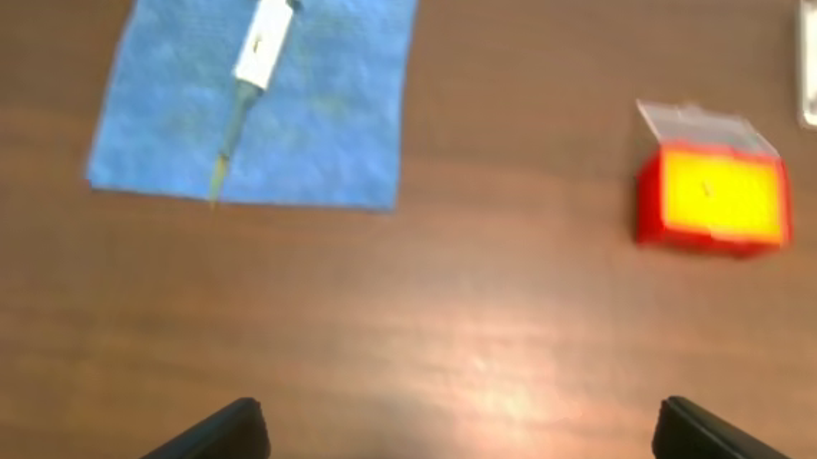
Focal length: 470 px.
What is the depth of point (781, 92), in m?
0.527
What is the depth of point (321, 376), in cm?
41.1
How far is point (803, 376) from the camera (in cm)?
44.4
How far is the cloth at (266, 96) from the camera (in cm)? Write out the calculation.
Actual size ~ 29.6 cm
Endpoints: (106, 89), (402, 103)
Size in the image = sqrt((402 - 106)**2 + (103 - 89)**2) = 296 px
Depth = focal length * actual size / size in the image = 470 * 29.6 / 296 = 47.0 cm
